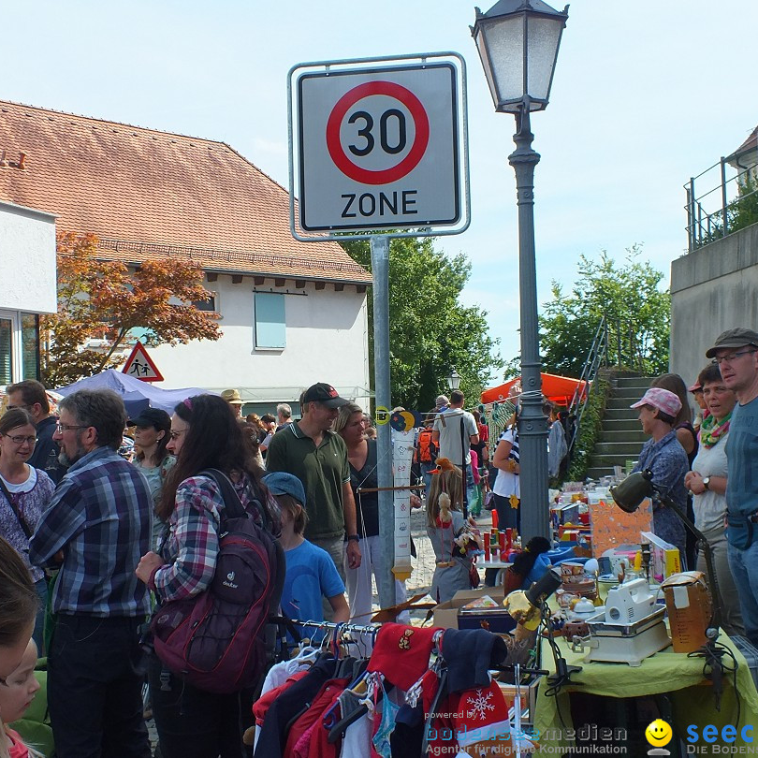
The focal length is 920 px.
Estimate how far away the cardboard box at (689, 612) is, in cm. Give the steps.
Edge pixels: (682, 572), (696, 651)
Physical span ≈ 30.7 cm
Span in the image = sqrt((696 - 682)^2 + (651 - 572)^2) = 80 px
Distance from the camera = focal length * physical span / span in the image = 920 * 30.7 / 80 = 353.1 cm
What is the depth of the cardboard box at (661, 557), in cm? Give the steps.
Edge pixels: (647, 531), (659, 583)
Physical span ≈ 24.9 cm
Span in the image = sqrt((659 - 647)^2 + (583 - 531)^2) = 53 px
Distance from the camera = focal length * physical span / span in the image = 920 * 24.9 / 53 = 432.2 cm
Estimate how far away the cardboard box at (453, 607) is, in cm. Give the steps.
Edge pixels: (434, 626), (497, 587)
Physical span ≈ 37.9 cm
Span in the image = sqrt((497 - 434)^2 + (626 - 587)^2) = 74 px
Distance from the camera = focal length * physical span / span in the image = 920 * 37.9 / 74 = 471.2 cm
